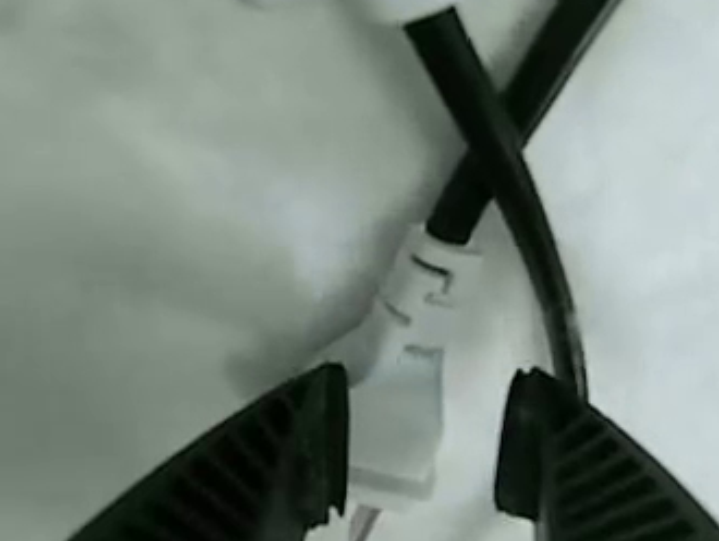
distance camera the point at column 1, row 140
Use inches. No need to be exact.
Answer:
4
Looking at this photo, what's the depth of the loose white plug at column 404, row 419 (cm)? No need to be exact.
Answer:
13
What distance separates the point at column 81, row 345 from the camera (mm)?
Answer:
123
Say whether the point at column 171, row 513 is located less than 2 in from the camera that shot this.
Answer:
no
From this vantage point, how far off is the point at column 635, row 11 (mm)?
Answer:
95
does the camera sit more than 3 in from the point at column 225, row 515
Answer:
yes
